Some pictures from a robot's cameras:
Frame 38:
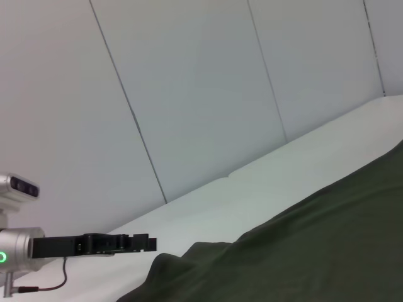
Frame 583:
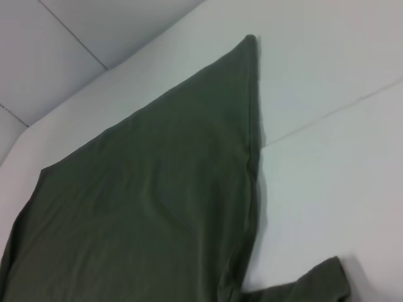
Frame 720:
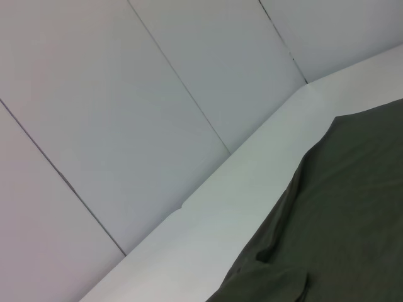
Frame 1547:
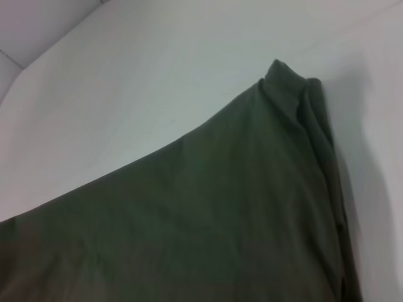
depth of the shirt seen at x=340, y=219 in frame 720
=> 454 mm
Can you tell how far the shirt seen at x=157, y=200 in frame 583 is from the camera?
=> 469 mm
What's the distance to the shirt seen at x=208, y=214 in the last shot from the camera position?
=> 311 mm
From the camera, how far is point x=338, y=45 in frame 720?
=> 1074 mm
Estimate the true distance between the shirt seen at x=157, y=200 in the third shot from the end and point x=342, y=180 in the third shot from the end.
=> 233 mm
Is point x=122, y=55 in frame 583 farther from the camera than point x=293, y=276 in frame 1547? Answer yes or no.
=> yes
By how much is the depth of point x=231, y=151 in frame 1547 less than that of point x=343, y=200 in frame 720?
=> 153 mm
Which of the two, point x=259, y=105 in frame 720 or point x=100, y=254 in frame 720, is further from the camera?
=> point x=259, y=105 in frame 720
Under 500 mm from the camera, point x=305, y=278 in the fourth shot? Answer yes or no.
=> yes
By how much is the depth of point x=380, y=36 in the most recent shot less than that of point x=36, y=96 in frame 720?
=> 488 mm
